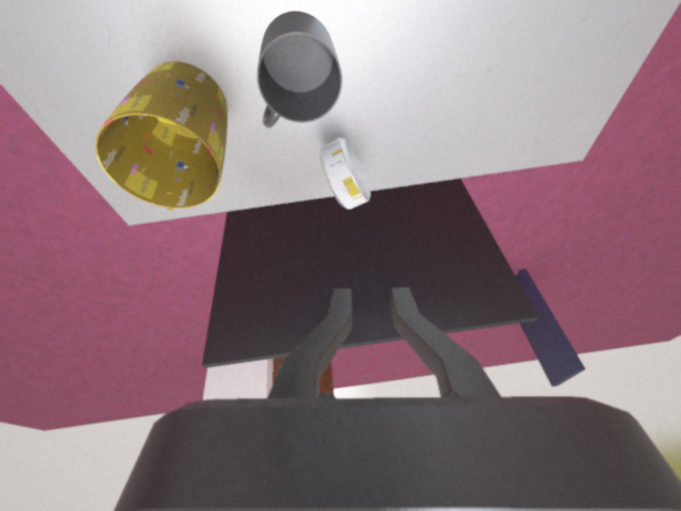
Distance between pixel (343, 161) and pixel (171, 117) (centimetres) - 17.5 centimetres
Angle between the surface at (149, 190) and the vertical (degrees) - 1°
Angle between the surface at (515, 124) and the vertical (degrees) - 90°
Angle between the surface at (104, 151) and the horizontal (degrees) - 89°
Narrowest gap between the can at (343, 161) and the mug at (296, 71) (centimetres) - 4.9 centimetres
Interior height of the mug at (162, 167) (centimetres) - 11.7 centimetres
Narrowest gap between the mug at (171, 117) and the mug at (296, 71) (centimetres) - 3.8 centimetres
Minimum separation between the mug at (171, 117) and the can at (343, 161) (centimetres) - 10.5 centimetres
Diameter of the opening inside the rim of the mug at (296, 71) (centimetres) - 7.4 centimetres
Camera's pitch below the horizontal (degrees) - 38°
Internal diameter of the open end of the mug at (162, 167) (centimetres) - 9.5 centimetres
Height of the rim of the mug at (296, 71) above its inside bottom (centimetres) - 6.2 centimetres
